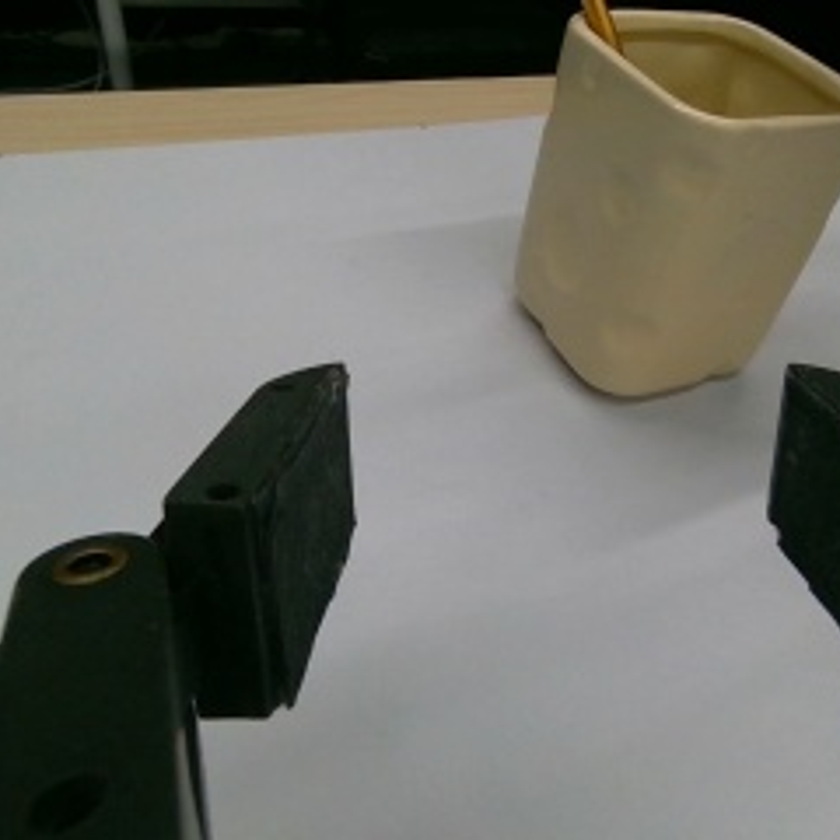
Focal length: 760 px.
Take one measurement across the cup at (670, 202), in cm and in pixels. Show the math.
Actual size ≈ 9.8 cm
Edges: (545, 136), (798, 271)
Apparent size = sqrt((798 - 545)^2 + (271 - 136)^2) = 287 px
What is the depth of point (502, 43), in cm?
112.4
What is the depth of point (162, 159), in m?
0.346
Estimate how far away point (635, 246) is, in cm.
23.5
